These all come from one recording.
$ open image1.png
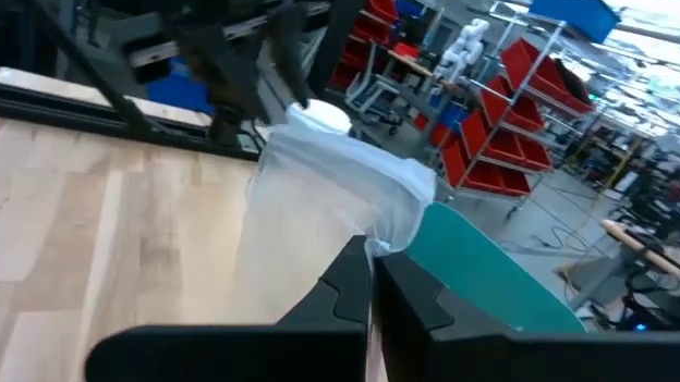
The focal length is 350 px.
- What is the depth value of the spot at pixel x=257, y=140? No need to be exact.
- 72 cm
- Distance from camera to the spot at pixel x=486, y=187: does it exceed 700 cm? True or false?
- false
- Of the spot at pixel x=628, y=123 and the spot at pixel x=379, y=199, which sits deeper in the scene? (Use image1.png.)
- the spot at pixel x=628, y=123
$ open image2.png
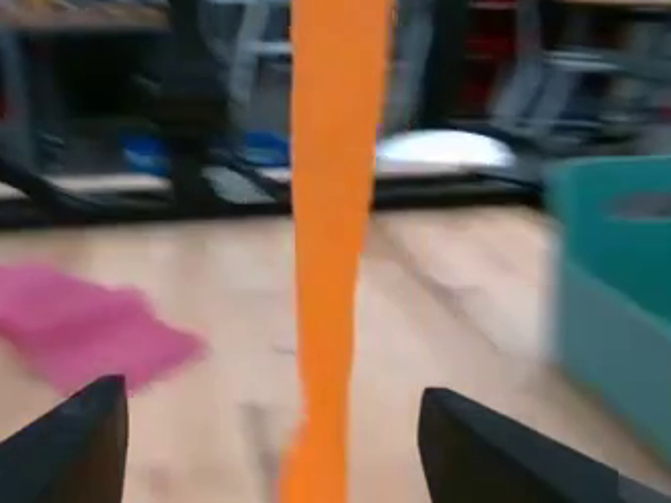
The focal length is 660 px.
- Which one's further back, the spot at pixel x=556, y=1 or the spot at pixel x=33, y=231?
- the spot at pixel x=556, y=1
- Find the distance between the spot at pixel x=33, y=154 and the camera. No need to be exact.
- 238 cm
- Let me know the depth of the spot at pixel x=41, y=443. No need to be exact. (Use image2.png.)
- 7 cm
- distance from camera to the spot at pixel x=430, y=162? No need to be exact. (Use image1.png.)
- 350 cm
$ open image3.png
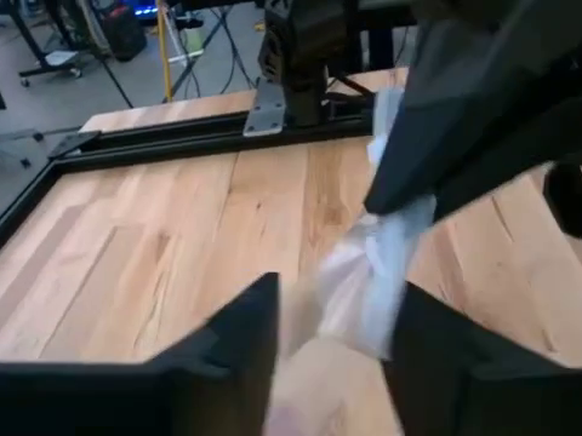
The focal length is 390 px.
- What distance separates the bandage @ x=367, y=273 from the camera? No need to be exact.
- 10 cm
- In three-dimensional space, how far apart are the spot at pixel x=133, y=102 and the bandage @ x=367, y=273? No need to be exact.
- 335 cm
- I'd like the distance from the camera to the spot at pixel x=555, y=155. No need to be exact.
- 10 cm
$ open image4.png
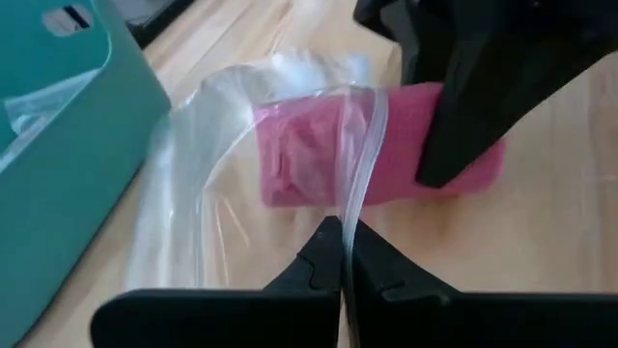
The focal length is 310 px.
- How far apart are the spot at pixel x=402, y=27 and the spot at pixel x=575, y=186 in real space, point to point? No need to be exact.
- 11 cm
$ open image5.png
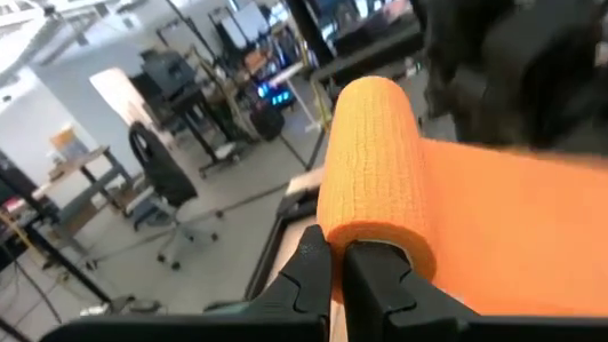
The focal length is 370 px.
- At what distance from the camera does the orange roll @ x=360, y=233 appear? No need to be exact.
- 9 cm
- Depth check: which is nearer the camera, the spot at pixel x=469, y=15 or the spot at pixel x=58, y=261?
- the spot at pixel x=469, y=15
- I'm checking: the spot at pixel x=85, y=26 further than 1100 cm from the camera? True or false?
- false
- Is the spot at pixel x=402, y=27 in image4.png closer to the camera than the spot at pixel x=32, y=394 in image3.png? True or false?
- false
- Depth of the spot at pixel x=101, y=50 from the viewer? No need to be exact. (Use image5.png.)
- 475 cm
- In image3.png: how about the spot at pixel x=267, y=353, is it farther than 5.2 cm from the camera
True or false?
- true
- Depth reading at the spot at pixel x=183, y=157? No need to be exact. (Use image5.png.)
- 506 cm
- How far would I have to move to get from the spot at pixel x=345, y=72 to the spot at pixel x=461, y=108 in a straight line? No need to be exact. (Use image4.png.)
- 16 cm
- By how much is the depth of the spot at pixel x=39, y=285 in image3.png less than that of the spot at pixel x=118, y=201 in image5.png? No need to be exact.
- 394 cm
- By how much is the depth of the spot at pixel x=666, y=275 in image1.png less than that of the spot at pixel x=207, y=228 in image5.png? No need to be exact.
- 115 cm
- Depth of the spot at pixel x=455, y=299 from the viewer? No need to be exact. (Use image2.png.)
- 53 cm
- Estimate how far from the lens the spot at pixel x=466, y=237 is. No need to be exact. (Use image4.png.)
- 15 cm
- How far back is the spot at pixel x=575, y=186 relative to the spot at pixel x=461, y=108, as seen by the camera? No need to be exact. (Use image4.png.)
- 3 cm
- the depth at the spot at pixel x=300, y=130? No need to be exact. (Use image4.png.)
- 12 cm
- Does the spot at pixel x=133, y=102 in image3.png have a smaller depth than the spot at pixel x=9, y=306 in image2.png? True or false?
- false
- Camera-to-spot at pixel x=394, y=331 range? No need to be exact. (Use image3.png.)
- 9 cm
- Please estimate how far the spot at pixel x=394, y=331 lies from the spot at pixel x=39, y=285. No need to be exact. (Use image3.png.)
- 42 cm
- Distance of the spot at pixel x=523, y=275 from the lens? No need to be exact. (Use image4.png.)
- 13 cm
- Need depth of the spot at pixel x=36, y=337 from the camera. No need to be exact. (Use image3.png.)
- 34 cm
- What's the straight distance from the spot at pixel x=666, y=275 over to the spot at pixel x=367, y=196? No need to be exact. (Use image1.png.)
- 282 cm
